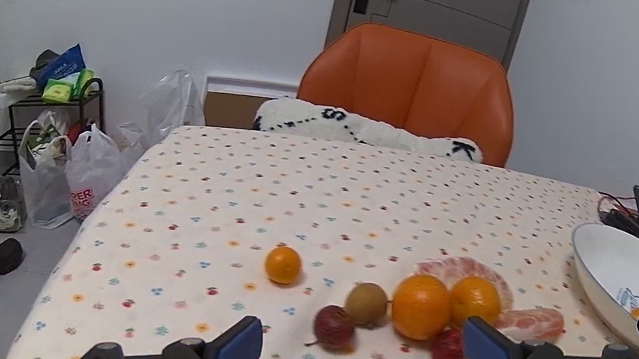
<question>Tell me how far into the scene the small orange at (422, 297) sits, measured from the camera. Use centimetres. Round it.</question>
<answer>23 centimetres.</answer>
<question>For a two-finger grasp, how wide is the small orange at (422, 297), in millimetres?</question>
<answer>36 millimetres.</answer>
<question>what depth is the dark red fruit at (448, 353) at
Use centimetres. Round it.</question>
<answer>22 centimetres.</answer>
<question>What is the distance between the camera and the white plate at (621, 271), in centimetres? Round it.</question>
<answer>37 centimetres.</answer>
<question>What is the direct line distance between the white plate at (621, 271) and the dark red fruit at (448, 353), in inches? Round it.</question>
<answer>11 inches.</answer>
